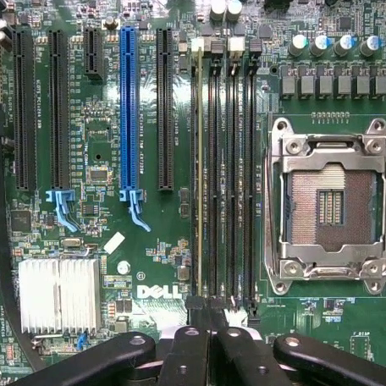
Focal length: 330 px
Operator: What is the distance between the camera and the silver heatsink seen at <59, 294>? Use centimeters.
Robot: 19.1 cm
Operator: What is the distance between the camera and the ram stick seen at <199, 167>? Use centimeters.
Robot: 17.5 cm
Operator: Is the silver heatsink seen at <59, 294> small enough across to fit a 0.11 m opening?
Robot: Yes
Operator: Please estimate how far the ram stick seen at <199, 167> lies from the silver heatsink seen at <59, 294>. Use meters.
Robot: 0.108 m
